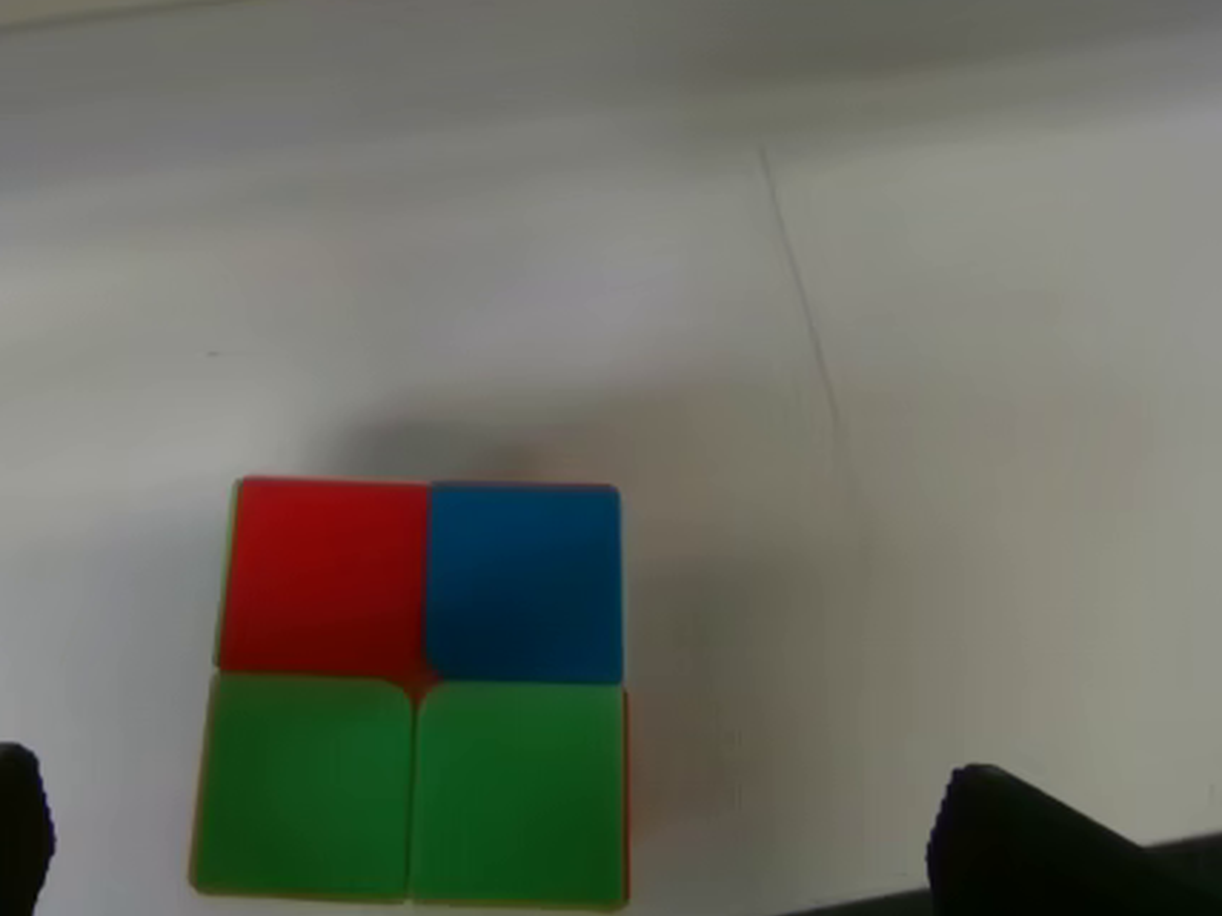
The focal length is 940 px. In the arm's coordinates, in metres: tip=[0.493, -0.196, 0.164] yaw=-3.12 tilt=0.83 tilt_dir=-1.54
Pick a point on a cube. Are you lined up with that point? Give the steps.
Cube: at (364, 757)
Going straight down, the gripper lands at: (493, 777)
Error right in the picture: about -0.017 m
Error up in the picture: about 0.002 m
Picture right, in the arm's axes = (cos(yaw), sin(yaw)) = (cos(-3.12), sin(-3.12)) = (-1.000, -0.022)
Picture up, in the arm's axes = (-sin(yaw), cos(yaw)) = (0.022, -1.000)
Move = error right * picture right + error up * picture up = -0.017 * (-1.000, -0.022) + 0.002 * (0.022, -1.000) = (0.017, -0.002) m
Goal = tip + move = (0.493, -0.196) + (0.017, -0.002) = (0.510, -0.198) m
Length of the move = sqrt(0.017^2 + (-0.002)^2) = 0.017 m
Lined up (within 0.02 m)? 0.017 < 0.02, so yes
